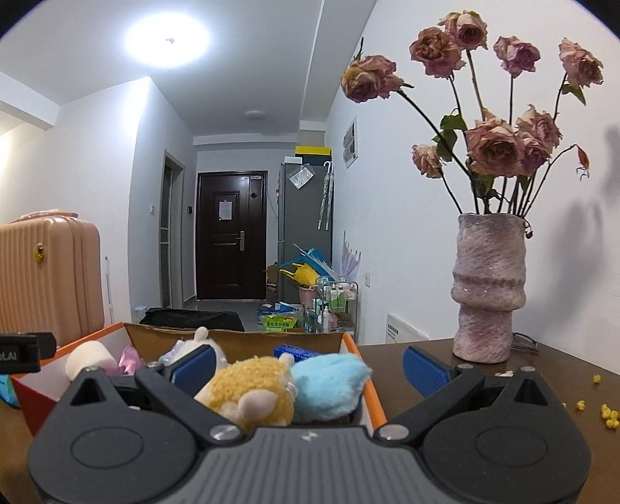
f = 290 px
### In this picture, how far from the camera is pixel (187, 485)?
1.5 inches

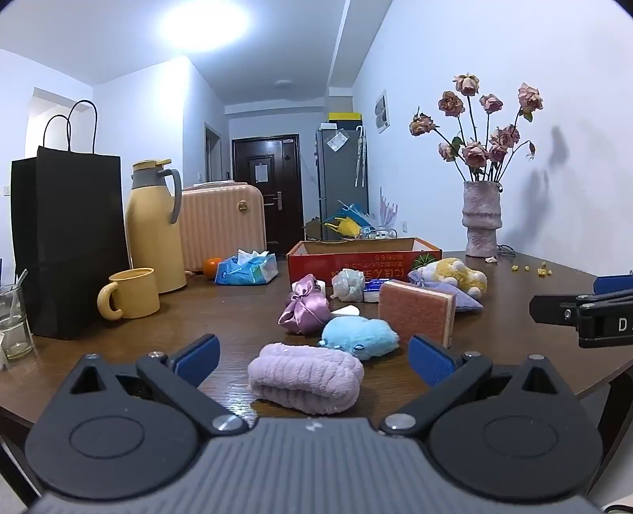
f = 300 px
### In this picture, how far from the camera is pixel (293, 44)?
101.5 inches

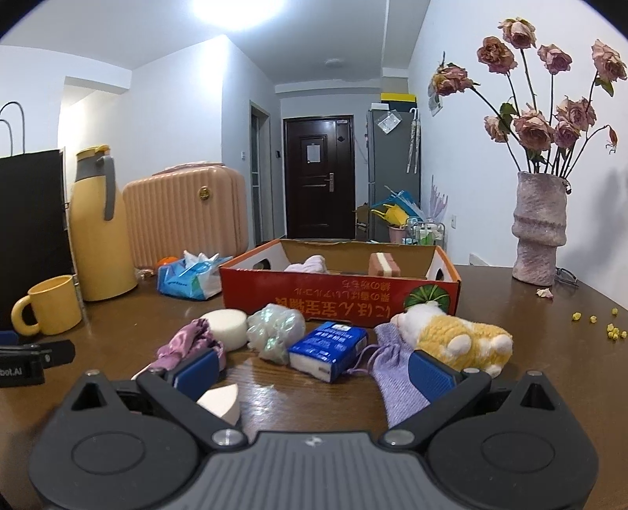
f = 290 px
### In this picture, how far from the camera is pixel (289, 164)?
181.9 inches

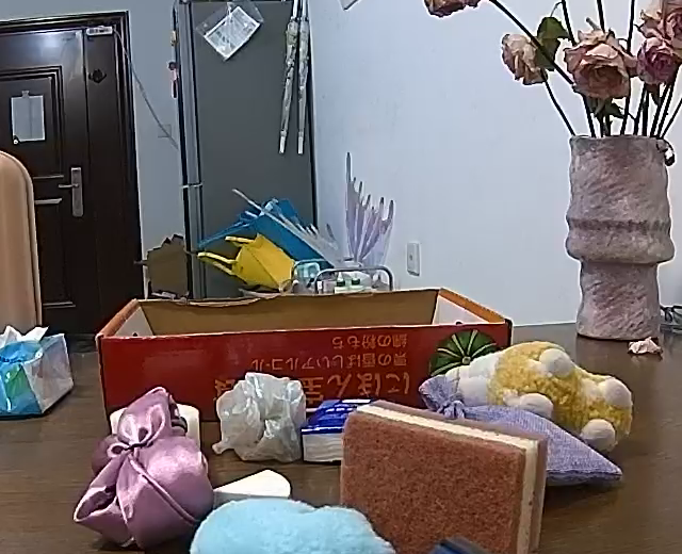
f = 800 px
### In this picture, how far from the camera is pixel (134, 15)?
189.2 inches

